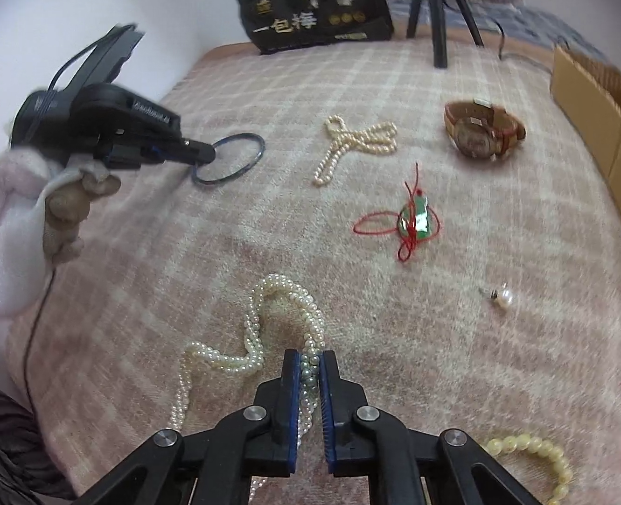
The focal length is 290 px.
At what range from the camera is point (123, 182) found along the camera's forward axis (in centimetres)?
29.7

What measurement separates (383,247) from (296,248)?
5.0 centimetres

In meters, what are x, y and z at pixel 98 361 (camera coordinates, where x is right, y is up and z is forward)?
(-0.167, -0.081, 0.168)

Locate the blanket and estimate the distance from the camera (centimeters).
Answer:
(395, 331), 12.7 centimeters

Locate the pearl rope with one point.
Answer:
[255,331]

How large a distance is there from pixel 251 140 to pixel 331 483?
0.865ft

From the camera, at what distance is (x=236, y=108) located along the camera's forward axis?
0.990 feet

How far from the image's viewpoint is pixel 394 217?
16.1 cm

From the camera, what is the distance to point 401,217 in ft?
0.517

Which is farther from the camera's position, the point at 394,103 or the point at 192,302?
the point at 394,103

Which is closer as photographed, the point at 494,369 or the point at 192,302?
the point at 494,369

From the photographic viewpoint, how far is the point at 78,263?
0.246m

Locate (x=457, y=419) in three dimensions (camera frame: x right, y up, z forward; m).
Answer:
(0.064, -0.070, 0.097)

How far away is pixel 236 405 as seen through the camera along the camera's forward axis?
12.7 cm

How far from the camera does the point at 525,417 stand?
3.37 inches

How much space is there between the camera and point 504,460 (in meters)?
0.079

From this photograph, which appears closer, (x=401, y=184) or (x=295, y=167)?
(x=401, y=184)

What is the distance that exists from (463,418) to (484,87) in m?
0.293

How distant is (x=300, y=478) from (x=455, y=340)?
3.76 inches
